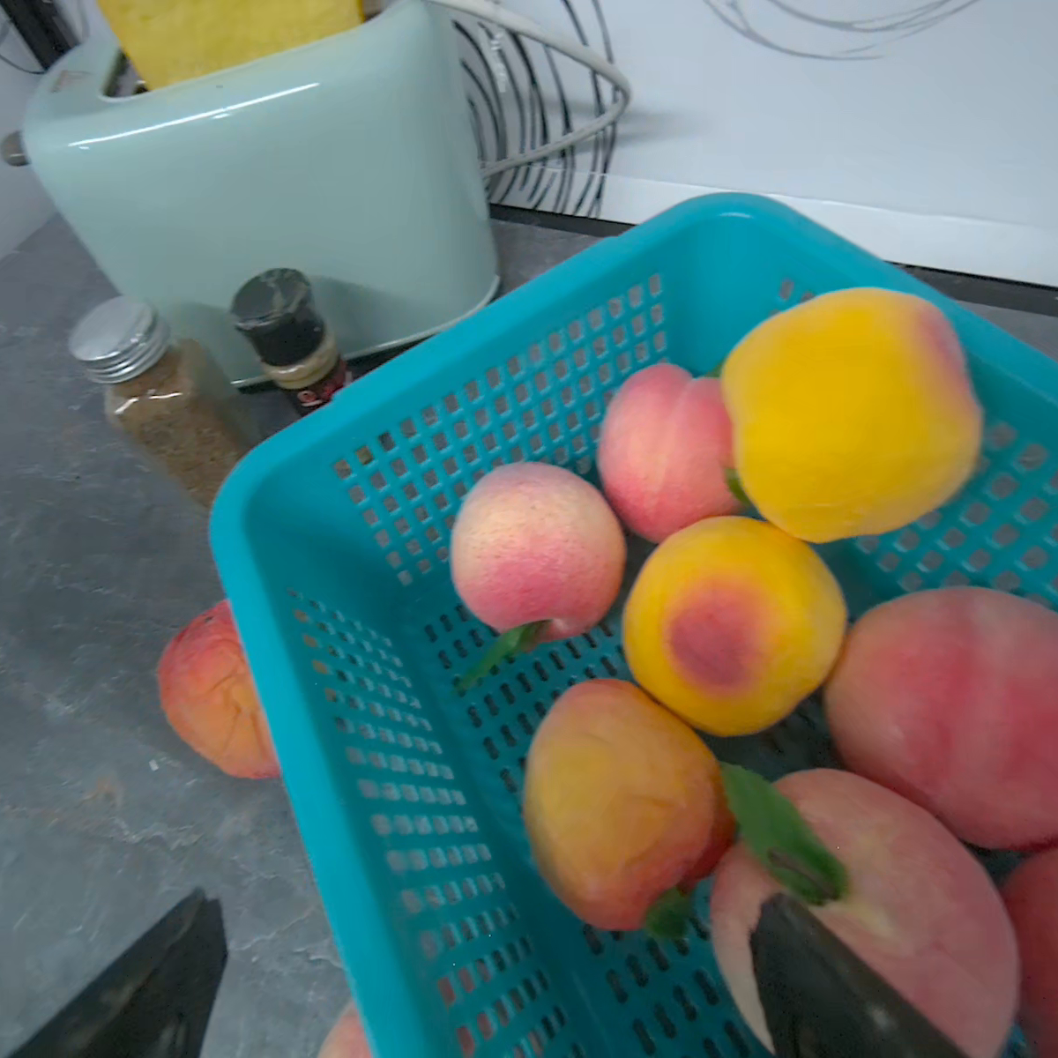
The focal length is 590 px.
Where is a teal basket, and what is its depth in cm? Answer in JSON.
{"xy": [246, 587], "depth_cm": 20.2}
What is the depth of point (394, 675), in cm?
25.9
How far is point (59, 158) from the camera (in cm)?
28.8
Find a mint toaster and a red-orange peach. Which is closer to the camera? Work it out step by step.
Mint toaster: at (263, 166), depth ≈ 29.2 cm
Red-orange peach: at (212, 689), depth ≈ 23.1 cm
Comparison: 23.1 < 29.2
Answer: red-orange peach
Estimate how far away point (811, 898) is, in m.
0.165
